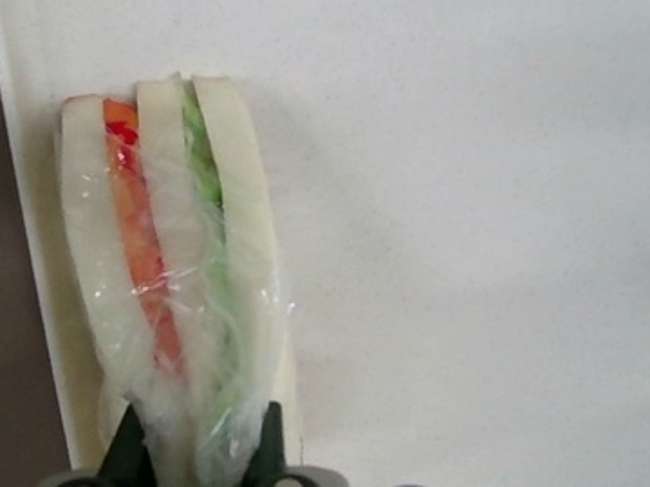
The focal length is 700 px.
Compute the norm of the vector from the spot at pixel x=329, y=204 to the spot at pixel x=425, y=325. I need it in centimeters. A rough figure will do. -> 5 centimeters
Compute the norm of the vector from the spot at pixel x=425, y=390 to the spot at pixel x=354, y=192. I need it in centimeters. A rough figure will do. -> 7 centimeters
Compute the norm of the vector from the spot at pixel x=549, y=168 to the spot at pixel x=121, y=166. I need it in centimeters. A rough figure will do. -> 13 centimeters
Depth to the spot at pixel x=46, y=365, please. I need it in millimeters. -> 215 millimeters
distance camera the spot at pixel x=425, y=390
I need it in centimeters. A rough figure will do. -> 24 centimeters
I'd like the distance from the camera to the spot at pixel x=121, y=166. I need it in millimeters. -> 162 millimeters
